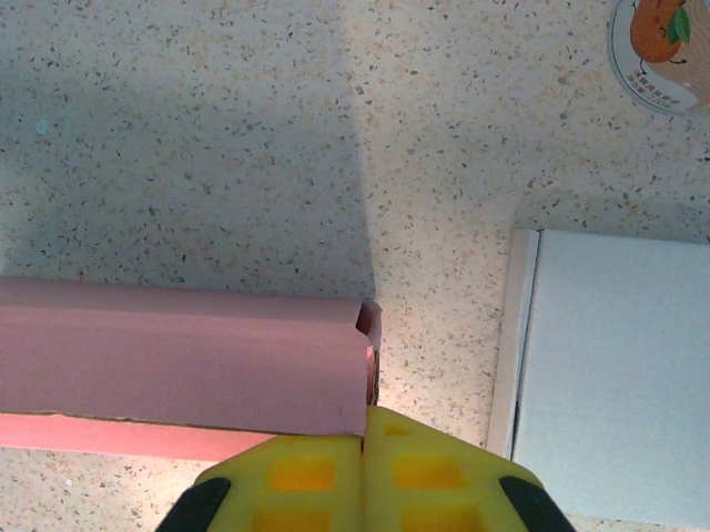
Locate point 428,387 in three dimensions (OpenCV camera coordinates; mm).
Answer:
(38, 61, 227)

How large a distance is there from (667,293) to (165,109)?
0.833ft

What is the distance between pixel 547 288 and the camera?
0.190m

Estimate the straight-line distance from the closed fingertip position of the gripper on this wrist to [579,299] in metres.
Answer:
0.138

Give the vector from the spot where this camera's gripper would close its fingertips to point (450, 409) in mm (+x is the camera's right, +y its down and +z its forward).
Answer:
(48, 38, 134)

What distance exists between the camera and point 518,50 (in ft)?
0.703

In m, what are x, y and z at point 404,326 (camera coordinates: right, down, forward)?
(0.025, 0.029, 0.225)

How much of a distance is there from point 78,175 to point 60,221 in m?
0.026

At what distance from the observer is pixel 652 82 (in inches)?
7.78

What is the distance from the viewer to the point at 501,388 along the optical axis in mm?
212

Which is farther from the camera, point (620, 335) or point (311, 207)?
point (311, 207)

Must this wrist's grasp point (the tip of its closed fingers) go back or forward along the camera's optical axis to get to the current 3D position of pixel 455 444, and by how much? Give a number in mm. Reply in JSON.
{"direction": "back", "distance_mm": 20}

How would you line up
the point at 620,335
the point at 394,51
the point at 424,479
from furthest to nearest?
the point at 394,51 → the point at 620,335 → the point at 424,479

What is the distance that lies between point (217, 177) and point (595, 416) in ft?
0.702

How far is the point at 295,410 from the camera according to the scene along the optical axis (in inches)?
3.20

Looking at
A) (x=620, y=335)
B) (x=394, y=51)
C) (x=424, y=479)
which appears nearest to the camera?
(x=424, y=479)

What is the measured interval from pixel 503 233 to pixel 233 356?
0.172 meters

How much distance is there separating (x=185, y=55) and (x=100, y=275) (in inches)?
4.83

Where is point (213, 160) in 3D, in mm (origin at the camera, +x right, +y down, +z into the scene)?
(-74, -57, 223)

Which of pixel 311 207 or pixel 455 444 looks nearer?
pixel 455 444

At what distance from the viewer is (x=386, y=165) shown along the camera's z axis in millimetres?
220

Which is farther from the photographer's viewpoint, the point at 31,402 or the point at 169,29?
the point at 169,29

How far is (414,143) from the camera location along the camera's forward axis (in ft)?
0.718

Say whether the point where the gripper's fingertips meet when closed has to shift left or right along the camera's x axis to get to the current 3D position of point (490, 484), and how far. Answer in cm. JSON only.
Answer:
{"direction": "right", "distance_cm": 1.8}

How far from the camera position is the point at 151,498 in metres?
0.236

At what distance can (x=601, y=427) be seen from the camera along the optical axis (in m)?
0.194
